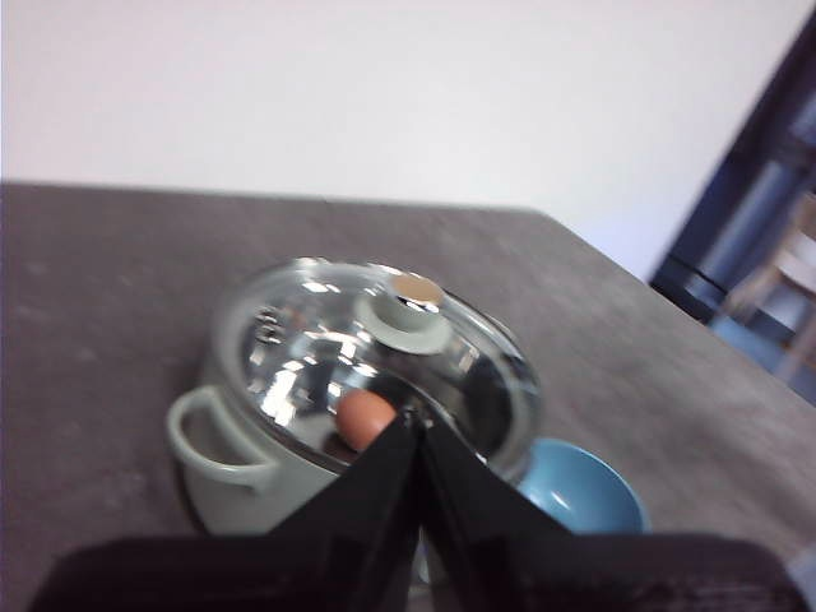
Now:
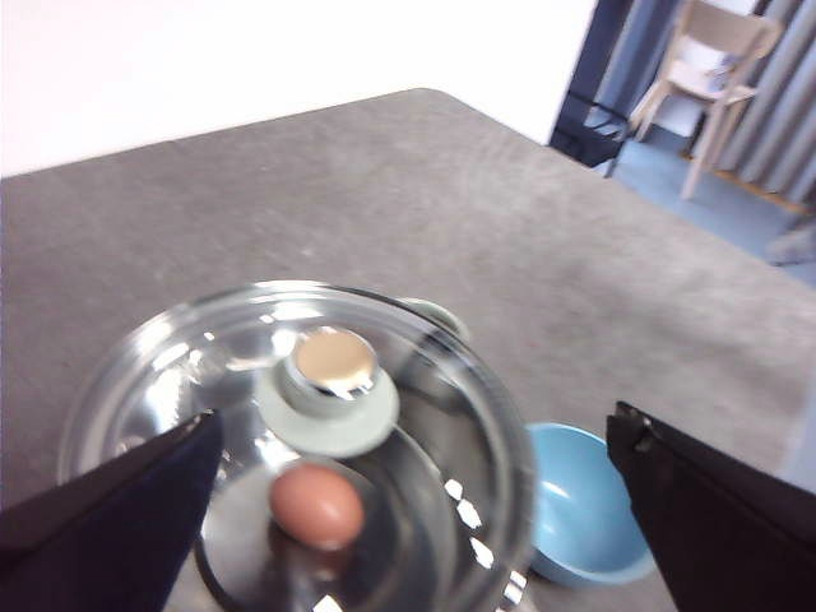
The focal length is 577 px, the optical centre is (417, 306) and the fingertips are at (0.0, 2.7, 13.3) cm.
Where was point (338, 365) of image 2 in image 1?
[416, 294]
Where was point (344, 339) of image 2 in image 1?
[426, 284]
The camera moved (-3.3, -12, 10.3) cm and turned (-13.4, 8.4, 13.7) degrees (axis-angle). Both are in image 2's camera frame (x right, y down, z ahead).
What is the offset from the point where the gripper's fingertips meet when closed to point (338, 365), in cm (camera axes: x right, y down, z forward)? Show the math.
Same point in image 1: (416, 294)
Lens distortion: small
Corrected for the turn = (416, 294) rotated by (13.4, -8.4, -13.7) degrees = (310, 167)
Shift in y = 167 − 365 = -198 px
Pixels from centre = 167 − 306 = -139 px
Depth = (focal length × move down − pixels from centre × move ahead) / shift = (577 × (-12) − (-139) × 10.3) / (-198) = (-6924 − (-1431.7)) / (-198) = -5492.3 / (-198) = 27.7 cm
Right of the camera = (x − centre x) × depth / focal length = (338 − 417) × 27.7 / 577 = -3.8 cm
Down from the camera = (y − centre y) × depth / focal length = (365 − 306) × 27.7 / 577 = 2.8 cm
Offset = (right, down, depth) − fingertips = (-3.8, 2.8, 27.7) − (0.0, 2.7, 13.3) = (-3.8, 0.1, 14.4) cm
Between the fingers? no
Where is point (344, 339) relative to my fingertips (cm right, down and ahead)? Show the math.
Same point in image 1: (426, 284)
Lens distortion: small
Corrected for the turn = (426, 284) rotated by (13.4, -8.4, -13.7) degrees = (318, 154)
Shift in y = 154 − 339 = -185 px
Pixels from centre = 154 − 306 = -152 px
Depth = (focal length × move down − pixels from centre × move ahead) / shift = (577 × (-12) − (-152) × 10.3) / (-185) = (-6924 − (-1565.6)) / (-185) = -5358.4 / (-185) = 29.0 cm
Right of the camera = (x − centre x) × depth / focal length = (344 − 417) × 29.0 / 577 = -3.7 cm
Down from the camera = (y − centre y) × depth / focal length = (339 − 306) × 29.0 / 577 = 1.7 cm
Offset = (right, down, depth) − fingertips = (-3.7, 1.7, 29.0) − (0.0, 2.7, 13.3) = (-3.7, -1.0, 15.7) cm
Between the fingers? no
